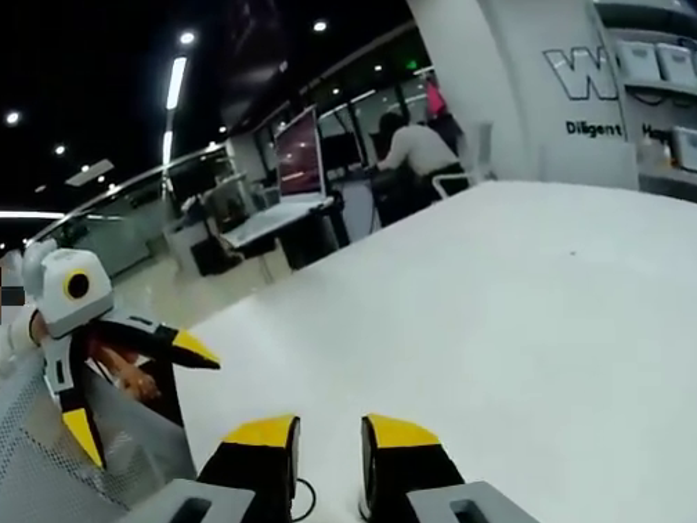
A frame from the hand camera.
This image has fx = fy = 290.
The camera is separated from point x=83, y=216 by 12 ft.
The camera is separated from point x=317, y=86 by 13 ft.
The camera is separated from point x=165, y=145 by 13 ft.
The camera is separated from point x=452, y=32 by 6 ft.
